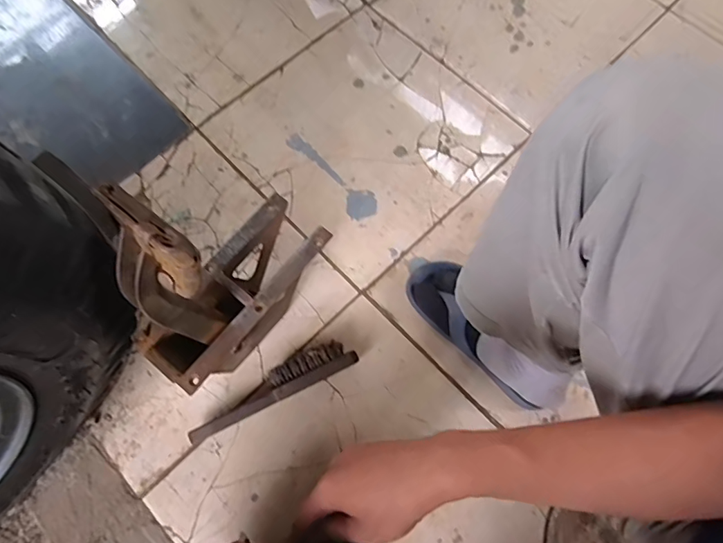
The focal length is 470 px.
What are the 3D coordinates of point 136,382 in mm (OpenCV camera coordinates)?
(-321, 158, 678)

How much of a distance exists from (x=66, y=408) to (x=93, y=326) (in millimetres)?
149

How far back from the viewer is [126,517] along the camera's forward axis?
62.5 centimetres

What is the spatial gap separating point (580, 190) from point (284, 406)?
498mm

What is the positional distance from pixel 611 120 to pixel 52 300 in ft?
1.346

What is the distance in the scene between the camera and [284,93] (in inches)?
32.99

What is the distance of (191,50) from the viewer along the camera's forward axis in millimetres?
856

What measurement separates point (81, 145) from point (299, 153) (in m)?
0.357

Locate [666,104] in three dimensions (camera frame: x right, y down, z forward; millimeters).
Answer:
(170, -93, 263)

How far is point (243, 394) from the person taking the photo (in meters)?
0.670

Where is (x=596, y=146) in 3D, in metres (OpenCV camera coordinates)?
(0.143, -0.076, 0.287)

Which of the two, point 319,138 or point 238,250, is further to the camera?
point 319,138

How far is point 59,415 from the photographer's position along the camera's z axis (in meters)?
0.518

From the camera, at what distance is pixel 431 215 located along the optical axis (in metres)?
0.765

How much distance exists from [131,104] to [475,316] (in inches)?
26.34

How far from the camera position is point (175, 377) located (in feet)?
1.778

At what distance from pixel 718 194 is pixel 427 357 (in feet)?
1.514

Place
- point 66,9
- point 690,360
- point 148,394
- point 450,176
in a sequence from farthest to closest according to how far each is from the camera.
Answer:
point 66,9, point 450,176, point 148,394, point 690,360

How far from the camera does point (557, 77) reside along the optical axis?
2.794 feet

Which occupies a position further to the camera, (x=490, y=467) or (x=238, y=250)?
(x=238, y=250)

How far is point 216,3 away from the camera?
88.4cm

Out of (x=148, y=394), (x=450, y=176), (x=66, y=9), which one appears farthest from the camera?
(x=66, y=9)
